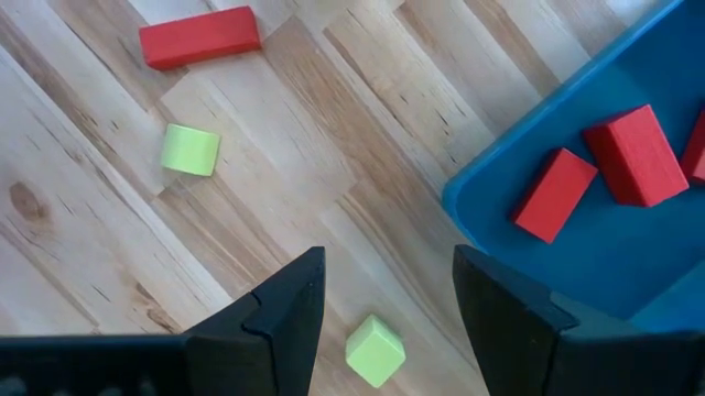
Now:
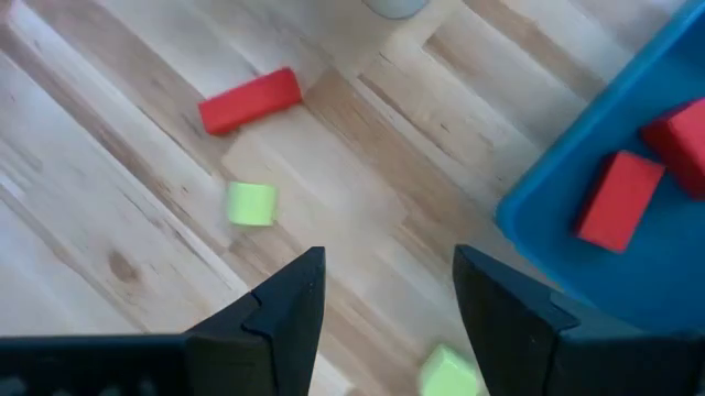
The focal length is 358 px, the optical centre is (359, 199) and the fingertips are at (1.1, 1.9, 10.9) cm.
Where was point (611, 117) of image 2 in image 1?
[558, 113]
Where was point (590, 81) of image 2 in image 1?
[545, 76]
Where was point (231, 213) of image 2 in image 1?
[167, 158]
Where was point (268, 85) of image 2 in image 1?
[223, 23]
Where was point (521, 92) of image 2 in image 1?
[481, 76]
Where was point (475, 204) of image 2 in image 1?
[423, 180]
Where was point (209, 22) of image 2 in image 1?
out of view
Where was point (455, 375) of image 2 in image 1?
[382, 347]
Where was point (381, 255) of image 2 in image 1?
[323, 221]
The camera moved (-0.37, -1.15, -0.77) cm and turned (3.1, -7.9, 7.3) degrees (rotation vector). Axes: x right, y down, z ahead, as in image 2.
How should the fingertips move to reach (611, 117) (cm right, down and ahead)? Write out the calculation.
Same point in image 1: (558, 113)
Lens distortion: small
Without the rotation = (558, 113) rotated by (-3.1, 7.9, -7.3) degrees = (612, 97)
Parallax in y = 97 - 117 = -20 px
Pixels from centre = 97 - 199 = -102 px
Depth = (focal length * move down - pixels from centre * move ahead) / parallax = (358 * (-1.15) - (-102) * (-0.77)) / (-20) = (-411.7 - 78.54) / (-20) = -490.24 / (-20) = 24.5 cm
Right of the camera: about 17.5 cm
Down from the camera: about -5.7 cm
From the fingertips = (right, down, depth) - fingertips = (17.5, -5.7, 24.5) - (1.1, 1.9, 10.9) = (16.4, -7.6, 13.6) cm
Is that point where the fingertips would close? no
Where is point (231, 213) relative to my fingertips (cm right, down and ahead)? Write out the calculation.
Same point in image 1: (167, 158)
Lens distortion: small, but there's too little parallax to triangulate reliably
Depth: about 26.5 cm
Right of the camera = (x - centre x) * depth / focal length = (231 - 359) * 26.5 / 358 = -9.5 cm
Down from the camera = (y - centre y) * depth / focal length = (213 - 199) * 26.5 / 358 = 1.0 cm
From the fingertips = (right, down, depth) - fingertips = (-9.5, 1.0, 26.5) - (1.1, 1.9, 10.9) = (-10.6, -0.9, 15.6) cm
Is that point where the fingertips would close? no
